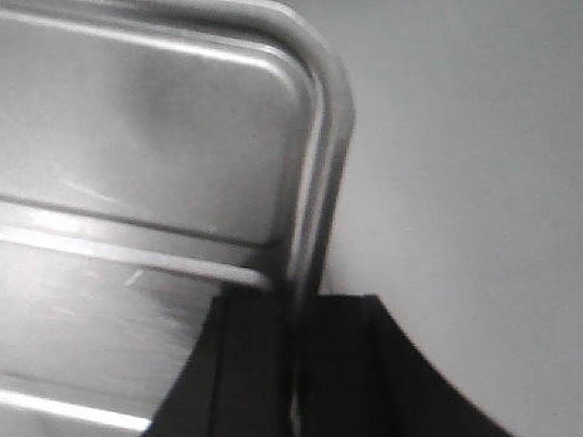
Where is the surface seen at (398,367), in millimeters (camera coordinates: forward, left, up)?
(90, -15, -21)

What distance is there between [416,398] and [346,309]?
0.027 m

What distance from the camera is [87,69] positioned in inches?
5.15

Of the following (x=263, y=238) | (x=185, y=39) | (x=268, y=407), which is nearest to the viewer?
(x=268, y=407)

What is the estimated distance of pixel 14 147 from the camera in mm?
142

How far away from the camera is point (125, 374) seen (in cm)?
16.1

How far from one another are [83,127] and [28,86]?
1.5cm

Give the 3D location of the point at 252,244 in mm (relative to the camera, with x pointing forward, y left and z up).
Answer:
(143, 9, -6)

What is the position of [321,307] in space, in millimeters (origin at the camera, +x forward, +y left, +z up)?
(107, -5, -15)

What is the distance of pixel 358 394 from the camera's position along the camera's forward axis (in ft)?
0.294

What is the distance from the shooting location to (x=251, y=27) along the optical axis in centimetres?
11.1

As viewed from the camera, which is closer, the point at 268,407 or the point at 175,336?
the point at 268,407

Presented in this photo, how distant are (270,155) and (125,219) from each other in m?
0.040

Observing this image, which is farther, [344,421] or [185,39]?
[185,39]

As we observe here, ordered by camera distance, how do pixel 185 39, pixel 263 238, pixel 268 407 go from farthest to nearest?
pixel 263 238
pixel 185 39
pixel 268 407

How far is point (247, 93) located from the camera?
121 millimetres

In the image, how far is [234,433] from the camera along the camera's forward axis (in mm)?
78

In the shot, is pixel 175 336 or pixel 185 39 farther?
pixel 175 336

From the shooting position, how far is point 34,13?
0.380 feet

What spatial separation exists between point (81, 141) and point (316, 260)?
0.062 metres

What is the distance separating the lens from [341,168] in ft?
0.385

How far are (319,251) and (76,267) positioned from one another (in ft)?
0.216

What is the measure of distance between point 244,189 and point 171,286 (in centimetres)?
3.1
